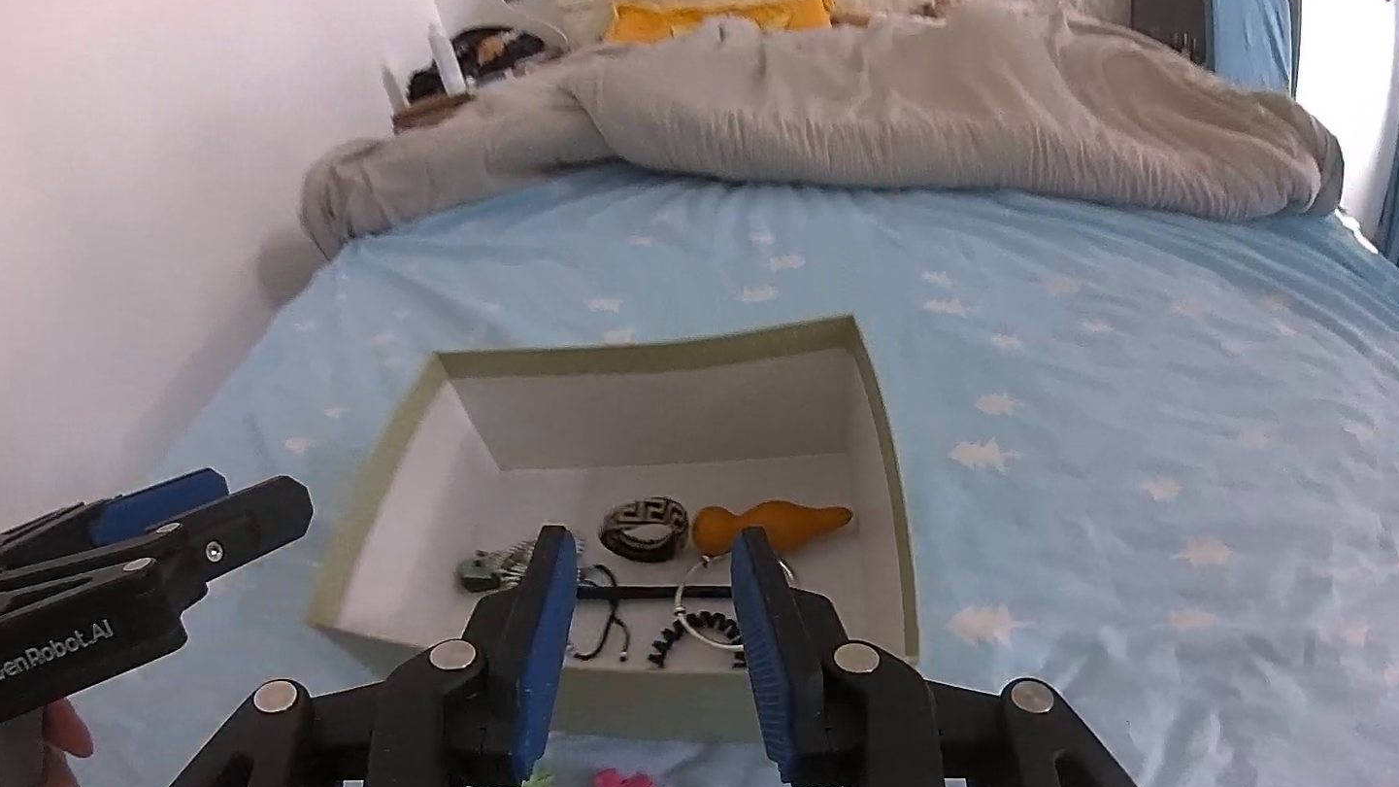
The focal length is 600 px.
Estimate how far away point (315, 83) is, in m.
1.207
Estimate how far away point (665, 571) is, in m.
0.322
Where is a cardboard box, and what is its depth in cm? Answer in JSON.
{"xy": [496, 445], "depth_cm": 38.1}
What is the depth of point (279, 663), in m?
0.309
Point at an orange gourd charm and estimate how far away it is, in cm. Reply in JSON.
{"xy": [787, 524], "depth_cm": 30.4}
